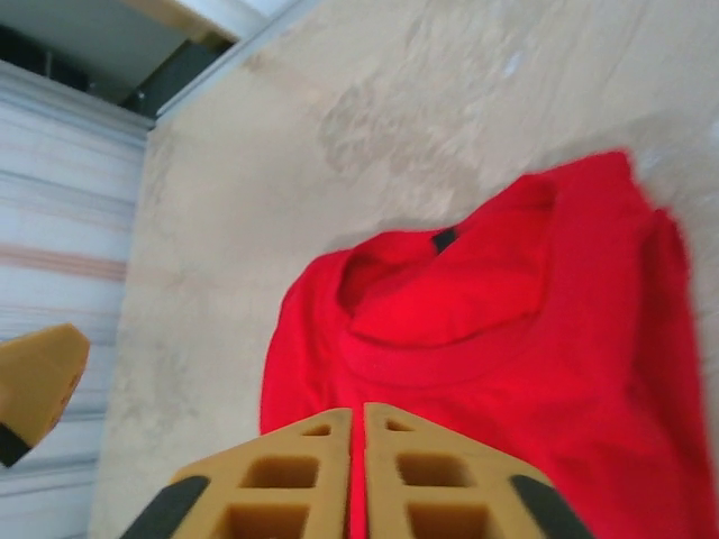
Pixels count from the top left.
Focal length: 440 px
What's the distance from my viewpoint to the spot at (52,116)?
67.5 cm

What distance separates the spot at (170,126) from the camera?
66.0 cm

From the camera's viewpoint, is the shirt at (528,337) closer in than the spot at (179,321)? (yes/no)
yes

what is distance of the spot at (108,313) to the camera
71.3 cm

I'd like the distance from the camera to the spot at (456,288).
21.4 cm

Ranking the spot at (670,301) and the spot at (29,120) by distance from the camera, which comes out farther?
the spot at (29,120)

